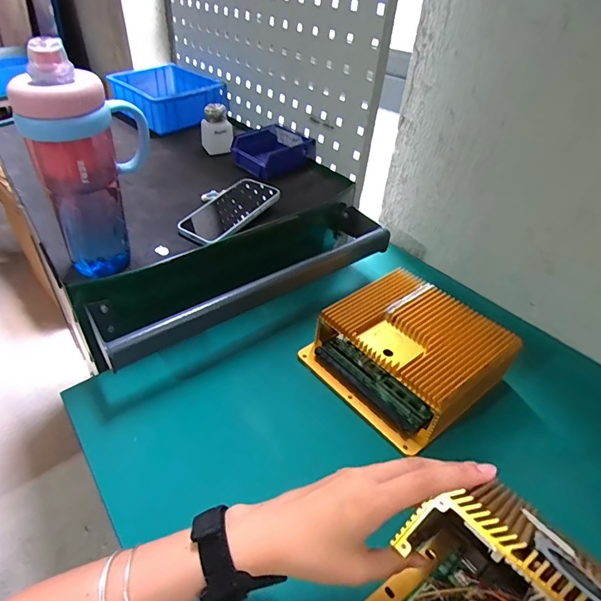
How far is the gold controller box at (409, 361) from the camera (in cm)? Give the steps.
Edge pixels: (340, 299), (466, 412)
Actual span ≈ 21.2 cm
Apparent span = √((466 - 340)² + (412 - 299)²) = 169 px
Focal length ≈ 420 px
Depth = focal length · actual span / apparent span = 420 · 21.2 / 169 = 52.7 cm
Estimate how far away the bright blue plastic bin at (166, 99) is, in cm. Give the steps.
Edge pixels: (115, 99), (220, 81)
Actual span ≈ 24.7 cm
Apparent span = √((220 - 115)² + (99 - 81)²) = 107 px
Depth = focal length · actual span / apparent span = 420 · 24.7 / 107 = 97.0 cm
